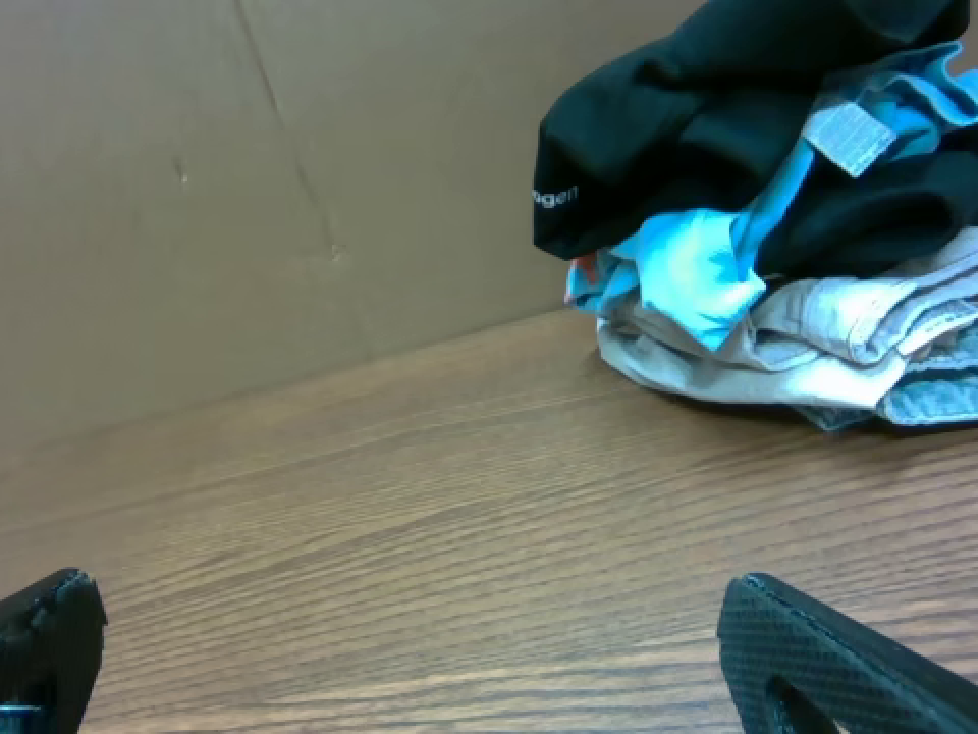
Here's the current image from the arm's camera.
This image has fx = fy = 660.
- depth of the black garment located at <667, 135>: 35.4 cm.
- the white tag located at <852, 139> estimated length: 4.1 cm.
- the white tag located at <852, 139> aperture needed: 2.9 cm.
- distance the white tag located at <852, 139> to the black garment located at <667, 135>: 9.7 cm.
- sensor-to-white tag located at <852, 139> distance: 34.8 cm.
